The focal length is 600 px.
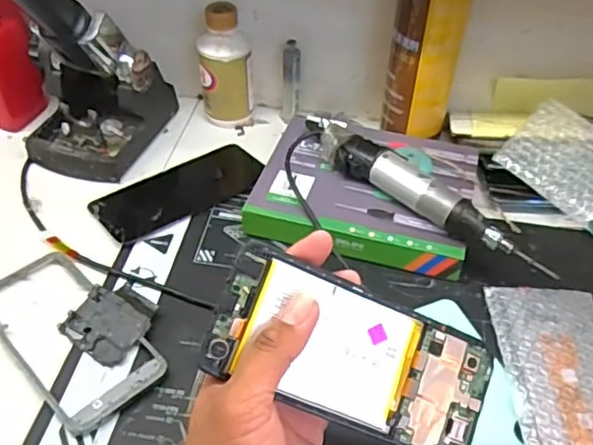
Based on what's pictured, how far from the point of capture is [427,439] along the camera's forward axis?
32.0cm

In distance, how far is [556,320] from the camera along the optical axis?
0.454m

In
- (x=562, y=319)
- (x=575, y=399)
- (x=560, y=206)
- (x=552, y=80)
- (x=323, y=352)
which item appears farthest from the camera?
(x=552, y=80)

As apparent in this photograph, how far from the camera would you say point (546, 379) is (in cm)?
41.7

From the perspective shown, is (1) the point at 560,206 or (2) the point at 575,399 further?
(1) the point at 560,206

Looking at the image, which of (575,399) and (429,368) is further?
(575,399)

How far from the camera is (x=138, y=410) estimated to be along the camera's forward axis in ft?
1.345

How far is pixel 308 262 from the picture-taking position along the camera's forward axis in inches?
12.79

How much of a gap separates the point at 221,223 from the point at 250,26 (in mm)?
210

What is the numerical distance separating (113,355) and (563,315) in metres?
0.348

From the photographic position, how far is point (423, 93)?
567 millimetres

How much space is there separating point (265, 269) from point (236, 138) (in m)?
0.347

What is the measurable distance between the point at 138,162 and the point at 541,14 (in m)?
0.415

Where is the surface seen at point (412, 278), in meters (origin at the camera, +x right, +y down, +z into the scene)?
(0.099, 0.048, 0.499)

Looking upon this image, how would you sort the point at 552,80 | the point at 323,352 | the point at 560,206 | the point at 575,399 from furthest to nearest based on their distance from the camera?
the point at 552,80
the point at 560,206
the point at 575,399
the point at 323,352

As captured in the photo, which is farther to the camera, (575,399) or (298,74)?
(298,74)

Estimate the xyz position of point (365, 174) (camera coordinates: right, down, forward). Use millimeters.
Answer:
(62, -42, 528)

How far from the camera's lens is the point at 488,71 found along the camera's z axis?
60.0 centimetres

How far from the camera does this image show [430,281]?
497mm

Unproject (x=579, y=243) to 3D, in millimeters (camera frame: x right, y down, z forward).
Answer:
(257, 19, 526)

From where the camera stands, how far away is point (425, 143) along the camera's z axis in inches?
23.29

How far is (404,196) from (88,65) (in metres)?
0.314

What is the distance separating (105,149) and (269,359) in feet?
1.300
